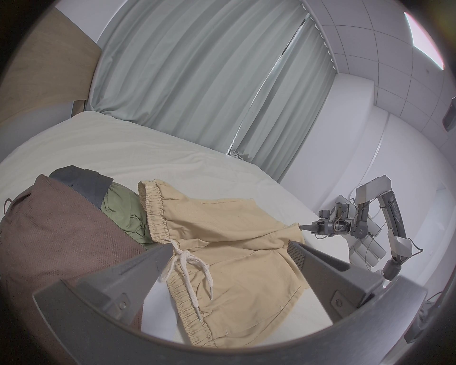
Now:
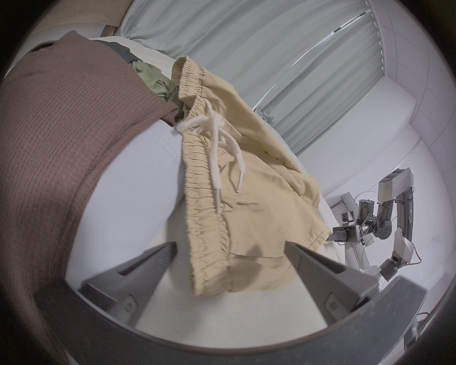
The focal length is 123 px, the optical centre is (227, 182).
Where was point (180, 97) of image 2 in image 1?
[152, 239]
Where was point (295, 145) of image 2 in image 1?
[276, 170]
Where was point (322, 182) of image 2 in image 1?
[312, 195]
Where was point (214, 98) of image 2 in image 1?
[178, 227]
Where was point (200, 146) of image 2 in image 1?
[179, 279]
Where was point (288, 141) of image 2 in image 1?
[268, 171]
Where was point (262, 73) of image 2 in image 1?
[227, 119]
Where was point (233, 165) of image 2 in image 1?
[205, 280]
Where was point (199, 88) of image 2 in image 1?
[164, 222]
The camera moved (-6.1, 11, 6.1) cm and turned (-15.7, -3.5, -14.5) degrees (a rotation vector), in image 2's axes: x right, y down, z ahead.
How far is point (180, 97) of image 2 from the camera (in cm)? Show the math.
Match in image 1: (152, 239)
Lens distortion: too large to triangulate
Depth by eye ≈ 12.3 cm
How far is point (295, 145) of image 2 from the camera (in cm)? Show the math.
Match in image 1: (276, 170)
Lens distortion: too large to triangulate
Depth by eye ≈ 179.5 cm
